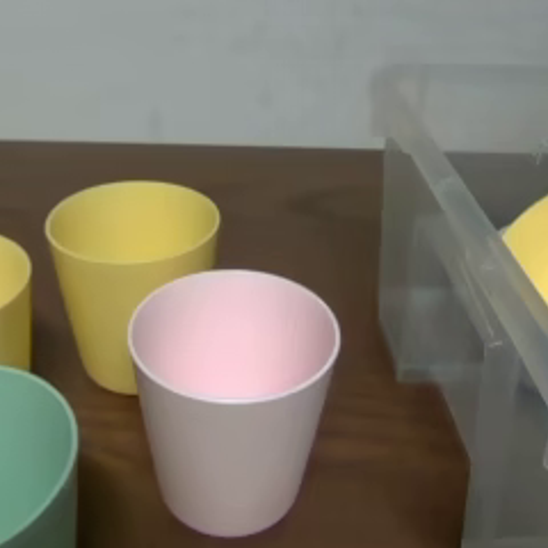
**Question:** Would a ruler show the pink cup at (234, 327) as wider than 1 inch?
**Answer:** yes

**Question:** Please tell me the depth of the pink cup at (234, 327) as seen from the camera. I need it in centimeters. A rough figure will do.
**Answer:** 30 centimeters

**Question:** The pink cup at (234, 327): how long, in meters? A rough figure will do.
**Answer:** 0.10 meters

